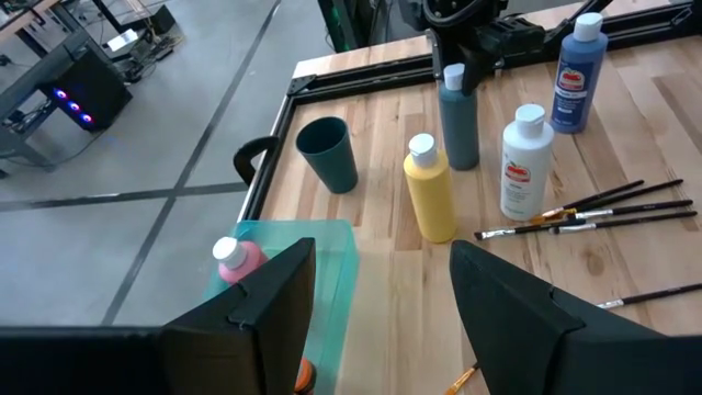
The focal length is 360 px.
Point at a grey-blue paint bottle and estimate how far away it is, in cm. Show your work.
Pixel: (584, 45)
Edge pixels: (559, 68), (598, 76)
Apparent size = sqrt((598 - 559)^2 + (76 - 68)^2) = 40 px
Actual size ≈ 4.9 cm
Distance = focal length * actual size / apparent size = 360 * 4.9 / 40 = 44.1 cm
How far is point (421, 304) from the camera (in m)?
0.434
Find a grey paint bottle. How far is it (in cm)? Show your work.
Pixel: (456, 104)
Edge pixels: (441, 117), (476, 116)
Apparent size = sqrt((476 - 441)^2 + (117 - 116)^2) = 35 px
Actual size ≈ 4.5 cm
Distance = focal length * actual size / apparent size = 360 * 4.5 / 35 = 46.3 cm
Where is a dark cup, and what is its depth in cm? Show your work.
Pixel: (335, 169)
Edge pixels: (318, 120), (334, 192)
Apparent size = sqrt((334 - 318)^2 + (192 - 120)^2) = 74 px
Actual size ≈ 11.7 cm
Distance = focal length * actual size / apparent size = 360 * 11.7 / 74 = 56.9 cm
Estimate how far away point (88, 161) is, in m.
2.709
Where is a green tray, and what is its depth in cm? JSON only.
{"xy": [274, 235], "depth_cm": 52.4}
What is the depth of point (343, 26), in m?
1.792
